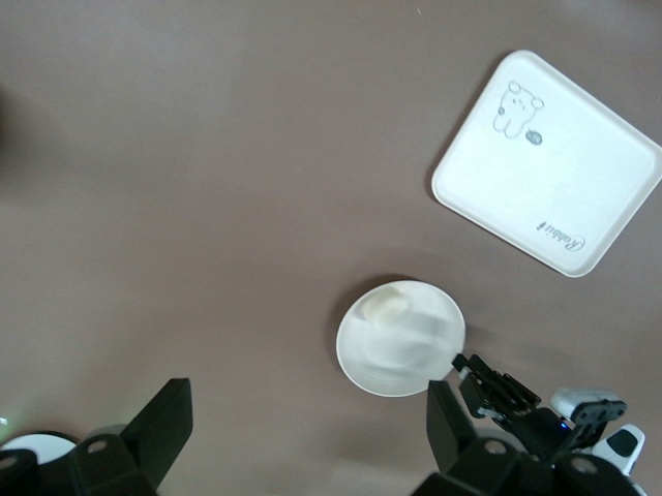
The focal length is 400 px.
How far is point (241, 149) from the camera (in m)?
0.521
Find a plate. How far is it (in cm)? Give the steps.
Position in the image: (400, 333)
Edge pixels: (337, 338), (463, 338)
Apparent size = 463 − 337 = 126 px
Real size ≈ 20.1 cm
Distance from the camera = focal length × real size / apparent size = 400 × 20.1 / 126 = 63.8 cm
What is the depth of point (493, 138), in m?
0.544
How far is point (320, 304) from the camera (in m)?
0.603
